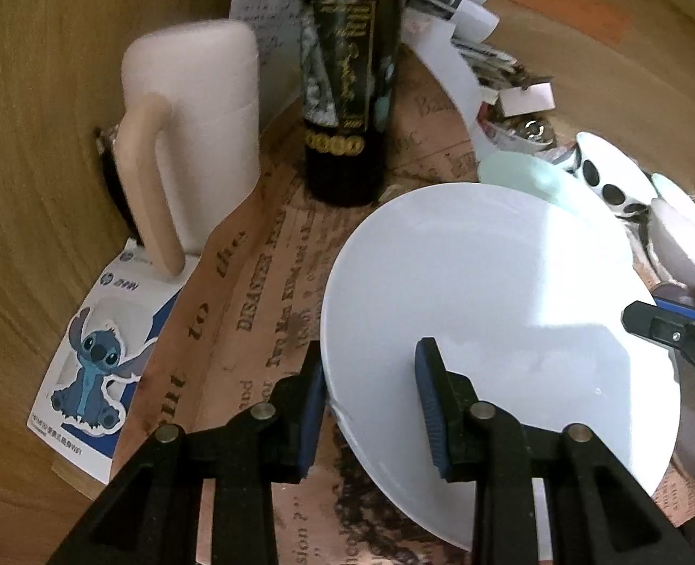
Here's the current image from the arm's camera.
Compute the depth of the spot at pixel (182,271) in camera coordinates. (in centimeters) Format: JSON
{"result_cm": 16.9}

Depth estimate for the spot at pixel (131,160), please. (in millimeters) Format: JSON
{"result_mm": 106}

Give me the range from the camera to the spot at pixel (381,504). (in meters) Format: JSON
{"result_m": 0.119}

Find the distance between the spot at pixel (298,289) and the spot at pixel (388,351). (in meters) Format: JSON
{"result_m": 0.096}

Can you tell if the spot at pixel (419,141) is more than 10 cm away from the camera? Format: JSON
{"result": true}

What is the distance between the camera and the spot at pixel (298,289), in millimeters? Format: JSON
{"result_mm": 208}

